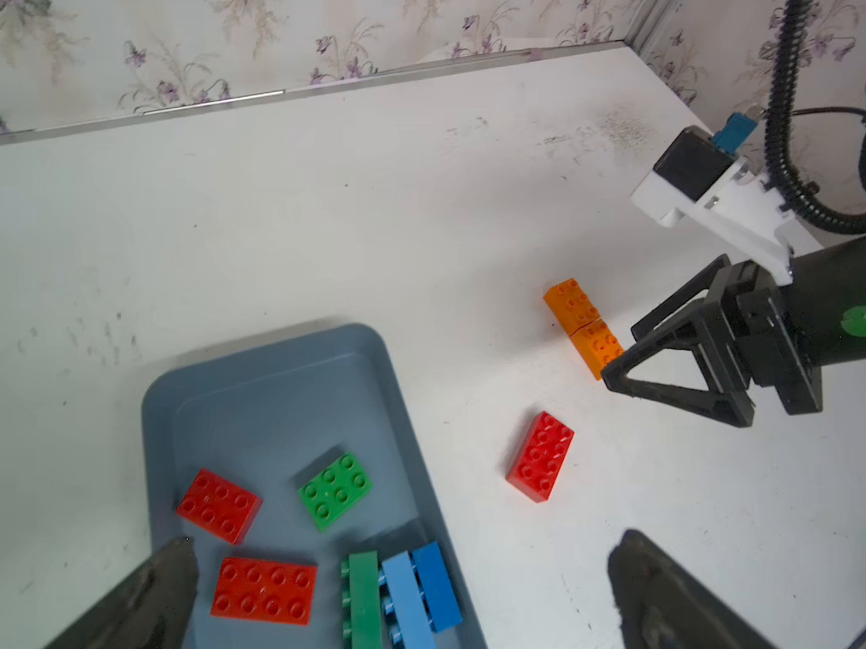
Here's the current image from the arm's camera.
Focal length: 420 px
Prompt: fingertips—the green brick at (342, 483) distance? A rough figure will do.
Response: 233 millimeters.

Prompt: if the hand moves 750 millimeters straight ahead, does it still fall short of the orange lego brick at (566, 299)
Response: No.

Prompt: Calculate the end-effector-frame translation, excluding approach, that aligns the gripper with the red lego brick at (263, 590). A rough figure will do.
Response: Left by 95 millimeters / down by 187 millimeters.

Prompt: How far do I need to slide sideways to line up with the orange lego brick at (566, 299)? A rough figure will do.
Response: Right by 163 millimeters.

Prompt: Along the viewing direction, how far away is the grey-blue tray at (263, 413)? A rough figure will do.
Response: 349 millimeters.

Prompt: Along the approach vector, what's the offset from the TCP to the red lego brick at (263, 590)? A rough figure will do.
Response: 107 millimeters.

